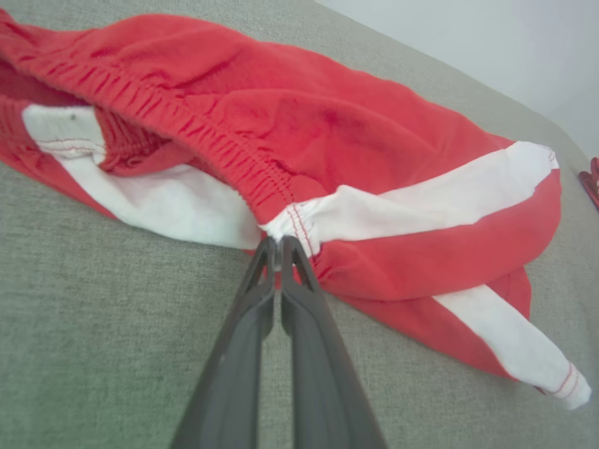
What's the as-the-crow-flies distance from pixel (506, 79) to pixel (568, 369)? (in inches) No need to be exact. Leave out the unit.
27

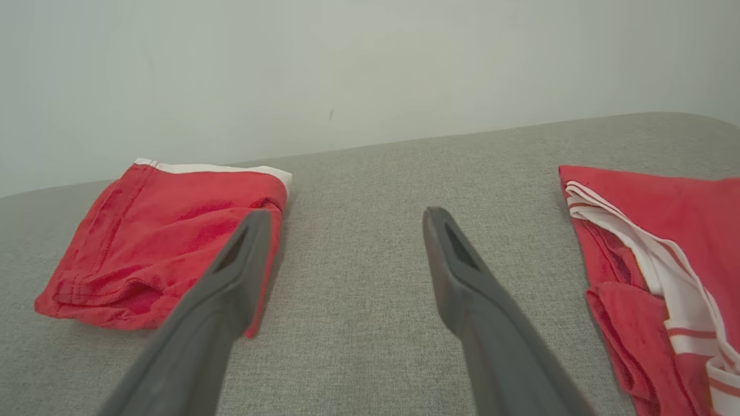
What's the as-the-crow-flies distance from pixel (378, 284) to pixel (417, 76)? (in inches) No need to be exact. Leave out the unit.
16

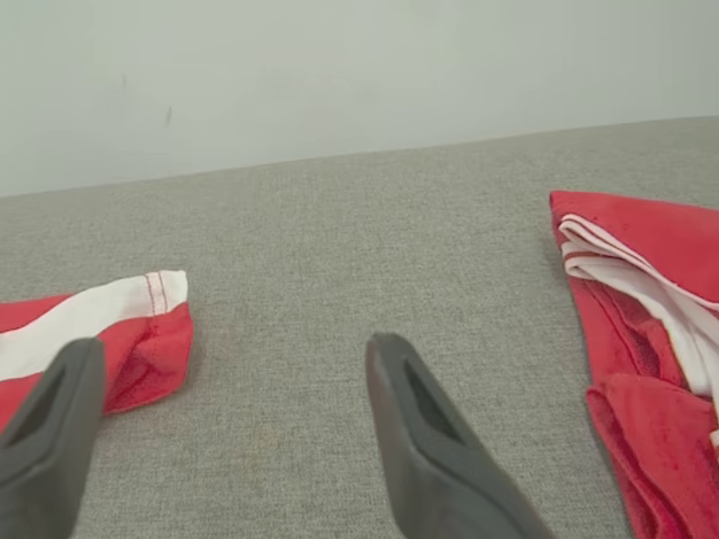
What's the as-the-crow-flies distance from pixel (529, 461) to pixel (65, 455)? (in inches) No need to be exact. Leave out the unit.
7

